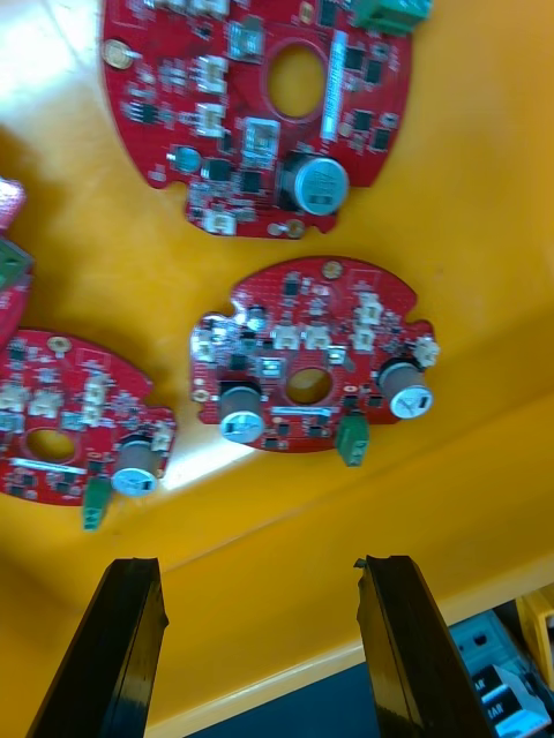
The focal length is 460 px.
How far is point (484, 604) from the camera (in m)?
0.160
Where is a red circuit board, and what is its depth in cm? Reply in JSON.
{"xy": [162, 88], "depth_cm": 12.3}
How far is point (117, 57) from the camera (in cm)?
11.7
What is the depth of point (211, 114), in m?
0.125
